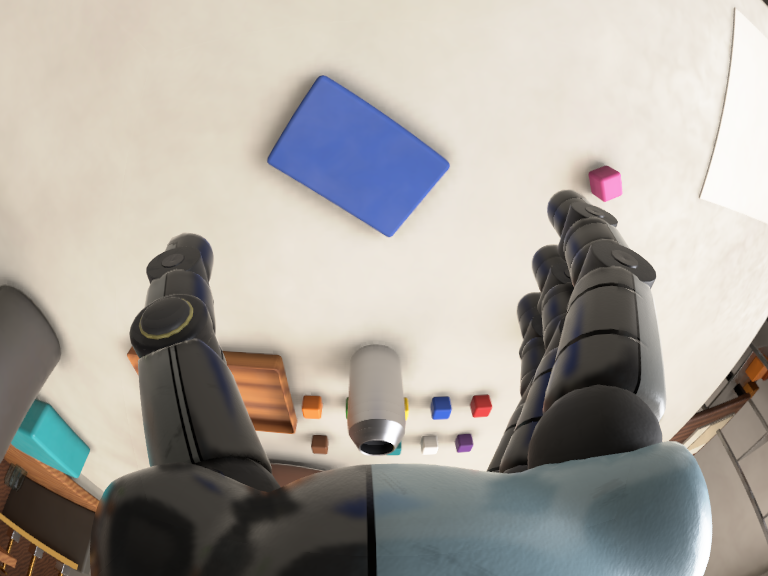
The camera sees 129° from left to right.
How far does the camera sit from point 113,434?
667 millimetres

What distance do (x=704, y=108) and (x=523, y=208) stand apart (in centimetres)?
31.2

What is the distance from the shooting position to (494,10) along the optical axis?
0.753ft

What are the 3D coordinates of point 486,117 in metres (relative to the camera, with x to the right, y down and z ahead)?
(0.100, -0.166, 0.293)

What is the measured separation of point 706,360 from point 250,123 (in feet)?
3.368

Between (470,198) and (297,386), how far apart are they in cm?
37.9

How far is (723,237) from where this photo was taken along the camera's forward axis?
36.7 cm

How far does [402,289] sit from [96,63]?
46.1cm

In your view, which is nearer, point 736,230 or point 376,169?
point 376,169

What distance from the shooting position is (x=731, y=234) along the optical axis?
363 millimetres

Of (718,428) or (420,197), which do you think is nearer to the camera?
(420,197)

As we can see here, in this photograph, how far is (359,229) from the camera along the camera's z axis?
1.188 ft

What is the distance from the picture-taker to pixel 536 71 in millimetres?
263

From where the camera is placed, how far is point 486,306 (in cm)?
43.0

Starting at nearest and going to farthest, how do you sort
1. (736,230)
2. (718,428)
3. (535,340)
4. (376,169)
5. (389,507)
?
(389,507)
(535,340)
(376,169)
(736,230)
(718,428)

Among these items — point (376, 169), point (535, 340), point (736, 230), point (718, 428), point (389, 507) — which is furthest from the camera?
point (718, 428)

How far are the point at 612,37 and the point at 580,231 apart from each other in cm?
31.9

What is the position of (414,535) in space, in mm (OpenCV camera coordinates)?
(3, 21, 24)

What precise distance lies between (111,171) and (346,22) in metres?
0.312

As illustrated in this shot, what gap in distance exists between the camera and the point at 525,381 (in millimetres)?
133

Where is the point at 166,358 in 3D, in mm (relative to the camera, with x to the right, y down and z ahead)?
(-60, 19, 79)

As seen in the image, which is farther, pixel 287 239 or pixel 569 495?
pixel 287 239

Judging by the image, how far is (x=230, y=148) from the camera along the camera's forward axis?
0.302 m
